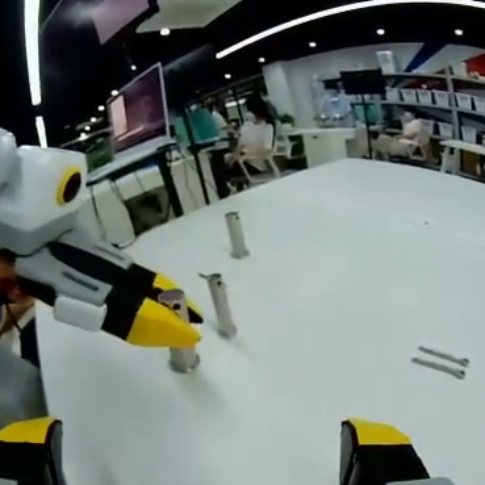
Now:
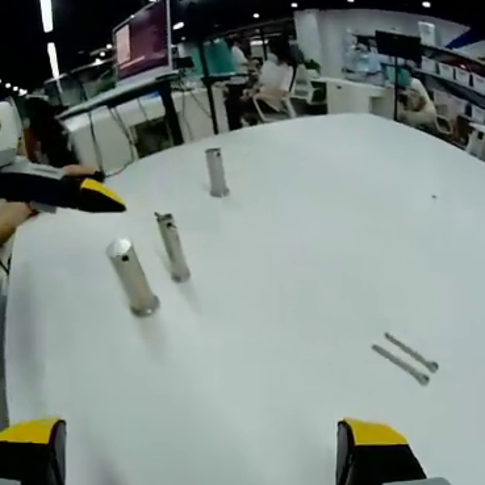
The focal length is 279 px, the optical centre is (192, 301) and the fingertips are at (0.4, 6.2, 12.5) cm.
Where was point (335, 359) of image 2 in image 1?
[382, 376]
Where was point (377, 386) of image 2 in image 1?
[422, 390]
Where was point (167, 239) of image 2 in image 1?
[216, 298]
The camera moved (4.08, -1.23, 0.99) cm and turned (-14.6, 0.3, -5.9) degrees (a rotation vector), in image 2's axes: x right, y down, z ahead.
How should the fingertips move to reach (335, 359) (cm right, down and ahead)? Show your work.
Match in image 1: (382, 376)
Lens distortion: too large to triangulate
Depth by eye ≈ 16.8 cm
Right of the camera ≈ 9.7 cm
Down from the camera ≈ 4.0 cm
From the fingertips = (right, down, depth) − fingertips = (9.7, 4.0, 16.8) − (0.4, 6.2, 12.5) = (9.3, -2.2, 4.3) cm
Between the fingers? no
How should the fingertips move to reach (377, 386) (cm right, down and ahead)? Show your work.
Match in image 1: (422, 390)
Lens distortion: too large to triangulate
Depth by eye ≈ 14.7 cm
Right of the camera ≈ 12.1 cm
Down from the camera ≈ 5.6 cm
From the fingertips = (right, down, depth) − fingertips = (12.1, 5.6, 14.7) − (0.4, 6.2, 12.5) = (11.7, -0.6, 2.2) cm
Between the fingers? no
